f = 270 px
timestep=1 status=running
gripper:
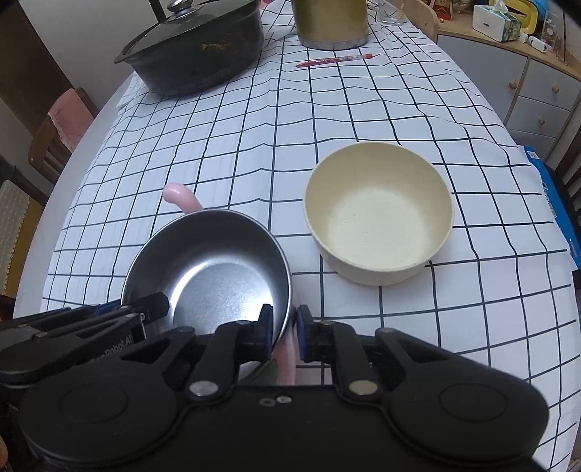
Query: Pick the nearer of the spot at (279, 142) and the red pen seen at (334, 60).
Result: I'd say the spot at (279, 142).
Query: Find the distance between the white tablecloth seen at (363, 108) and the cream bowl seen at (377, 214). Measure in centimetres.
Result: It's about 15.9 cm.
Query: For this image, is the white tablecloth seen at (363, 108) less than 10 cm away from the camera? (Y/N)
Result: N
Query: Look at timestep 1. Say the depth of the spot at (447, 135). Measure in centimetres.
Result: About 25.6 cm.
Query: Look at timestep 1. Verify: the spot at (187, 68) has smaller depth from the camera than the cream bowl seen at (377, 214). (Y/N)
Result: N
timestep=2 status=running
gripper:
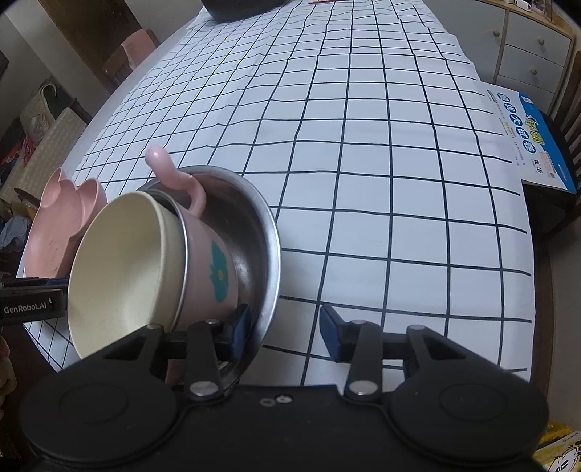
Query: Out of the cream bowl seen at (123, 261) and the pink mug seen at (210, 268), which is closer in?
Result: the pink mug
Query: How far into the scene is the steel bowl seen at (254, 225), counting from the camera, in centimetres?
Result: Its depth is about 16.4 cm.
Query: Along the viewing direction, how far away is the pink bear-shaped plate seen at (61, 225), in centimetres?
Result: I'd say 28.8 cm.
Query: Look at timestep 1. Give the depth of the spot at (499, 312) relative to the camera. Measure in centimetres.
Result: 17.1 cm or so.
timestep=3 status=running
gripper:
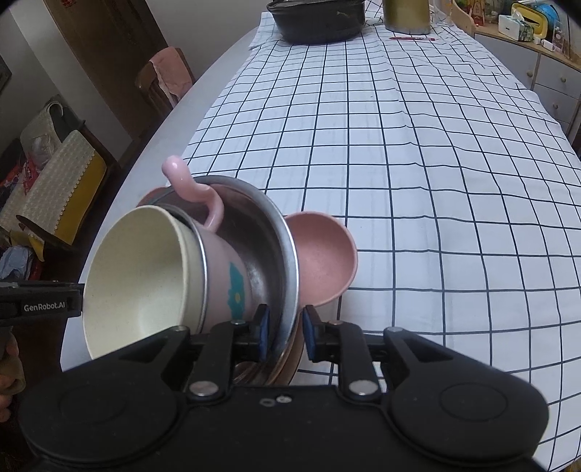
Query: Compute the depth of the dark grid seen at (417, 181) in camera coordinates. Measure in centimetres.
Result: 26.8 cm.
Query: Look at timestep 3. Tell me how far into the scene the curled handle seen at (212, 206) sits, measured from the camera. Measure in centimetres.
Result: I'd estimate 17.9 cm.
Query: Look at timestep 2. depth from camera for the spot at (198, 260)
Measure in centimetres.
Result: The camera is 12.0 cm from the spot at (198, 260).
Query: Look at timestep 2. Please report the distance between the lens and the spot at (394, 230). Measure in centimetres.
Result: Somewhere near 19.4 cm.
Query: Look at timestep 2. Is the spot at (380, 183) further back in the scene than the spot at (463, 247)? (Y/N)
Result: Y
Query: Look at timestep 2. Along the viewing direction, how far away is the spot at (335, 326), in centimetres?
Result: It's 10.1 cm away.
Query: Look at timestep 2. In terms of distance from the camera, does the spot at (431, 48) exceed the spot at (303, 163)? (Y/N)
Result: Y
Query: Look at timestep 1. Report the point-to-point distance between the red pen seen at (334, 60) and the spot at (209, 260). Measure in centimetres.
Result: Looks like 38.8 cm.
